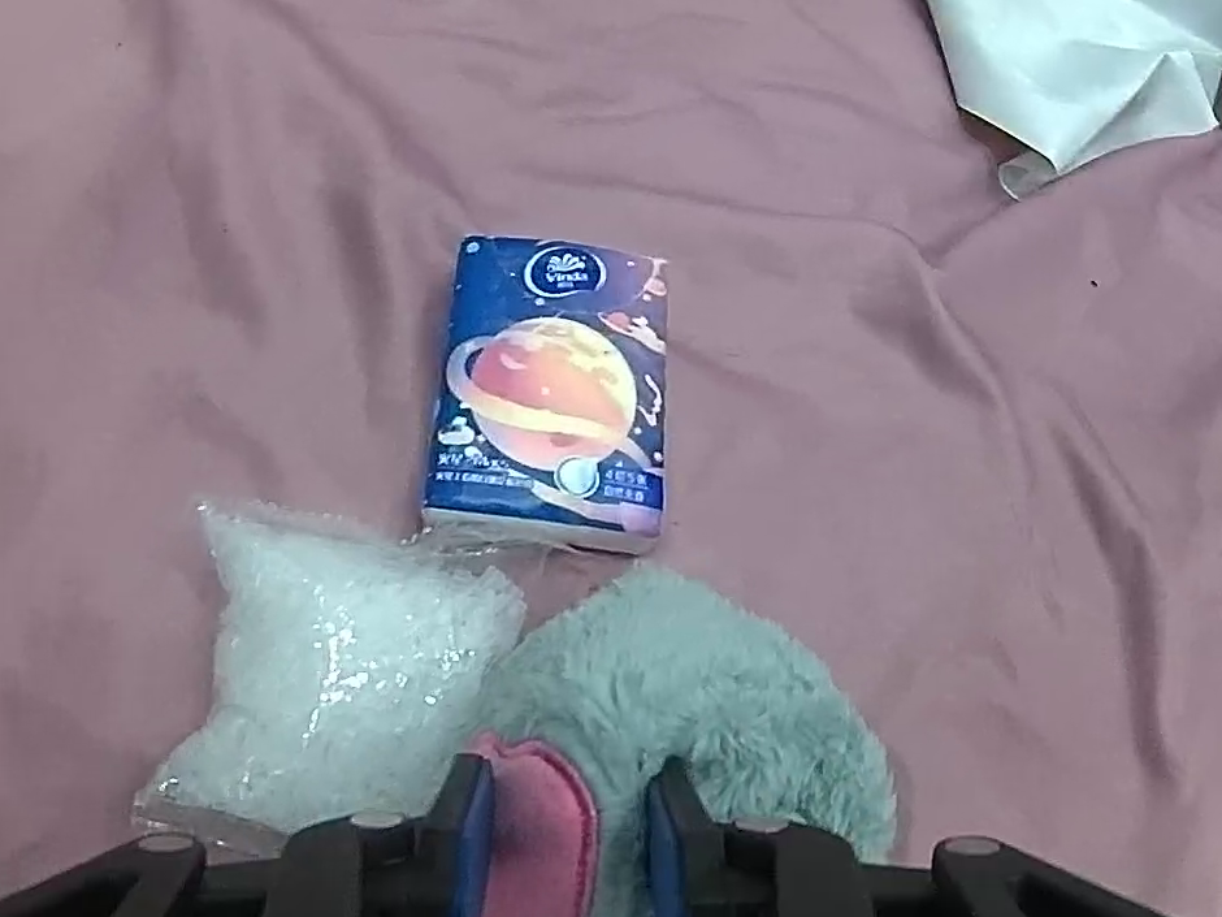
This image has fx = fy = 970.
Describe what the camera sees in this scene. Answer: A dark blue packet with a ringed planet printed on it lies on a wrinkled pinkish-mauve cloth. Nearer the gripper are a clear bag of white material and a fluffy grey-blue item with a pink patch. A pale sheet-like item is partly visible in the top right corner.
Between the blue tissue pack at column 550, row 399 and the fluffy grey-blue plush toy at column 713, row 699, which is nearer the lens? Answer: fluffy grey-blue plush toy
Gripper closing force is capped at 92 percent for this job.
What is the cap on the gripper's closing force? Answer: The closing force is capped at 92 percent.
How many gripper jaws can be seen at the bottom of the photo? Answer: Two
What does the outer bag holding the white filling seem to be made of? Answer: Clear plastic
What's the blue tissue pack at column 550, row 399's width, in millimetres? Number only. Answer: 50
